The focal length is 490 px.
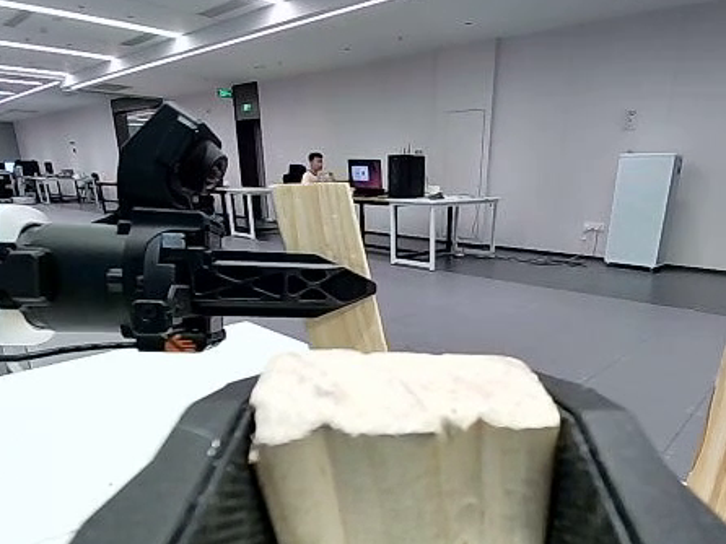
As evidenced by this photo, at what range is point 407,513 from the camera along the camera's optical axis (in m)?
0.068

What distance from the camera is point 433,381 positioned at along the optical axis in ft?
0.247

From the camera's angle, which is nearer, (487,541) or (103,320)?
(487,541)

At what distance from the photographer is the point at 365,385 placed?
0.245 ft

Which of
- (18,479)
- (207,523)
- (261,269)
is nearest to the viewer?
(207,523)

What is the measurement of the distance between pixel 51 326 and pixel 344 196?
0.138m

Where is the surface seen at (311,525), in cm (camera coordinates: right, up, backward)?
(-0.8, -3.7, -7.0)

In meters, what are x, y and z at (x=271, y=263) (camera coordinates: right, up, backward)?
(-0.039, 0.003, -0.221)

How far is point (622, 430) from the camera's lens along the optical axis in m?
0.062

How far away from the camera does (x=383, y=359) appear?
82mm

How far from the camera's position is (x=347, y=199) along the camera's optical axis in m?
0.235

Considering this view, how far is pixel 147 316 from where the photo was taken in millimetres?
207

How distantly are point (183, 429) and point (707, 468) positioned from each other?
0.272m

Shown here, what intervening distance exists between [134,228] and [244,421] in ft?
0.581

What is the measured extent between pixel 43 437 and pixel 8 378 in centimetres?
19.0

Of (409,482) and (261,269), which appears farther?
(261,269)

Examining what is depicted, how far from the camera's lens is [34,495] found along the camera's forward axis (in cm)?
40.6

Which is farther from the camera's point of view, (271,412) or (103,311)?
(103,311)

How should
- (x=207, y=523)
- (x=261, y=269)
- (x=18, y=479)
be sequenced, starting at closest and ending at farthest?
(x=207, y=523)
(x=261, y=269)
(x=18, y=479)

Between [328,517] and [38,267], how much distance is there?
0.617 feet

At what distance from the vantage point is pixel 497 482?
2.65 inches

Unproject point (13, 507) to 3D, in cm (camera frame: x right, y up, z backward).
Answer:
(-27.2, -18.5, -39.2)

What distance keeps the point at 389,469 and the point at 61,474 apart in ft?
1.574
